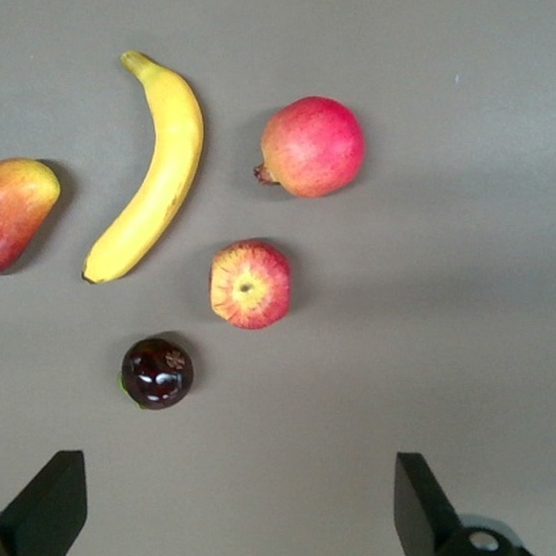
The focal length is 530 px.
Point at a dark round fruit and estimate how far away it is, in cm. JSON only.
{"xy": [157, 366], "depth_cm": 42.9}
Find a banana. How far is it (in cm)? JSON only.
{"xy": [140, 224], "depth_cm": 41.8}
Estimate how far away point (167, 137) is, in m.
0.41
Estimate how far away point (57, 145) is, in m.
0.44
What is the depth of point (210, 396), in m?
0.48
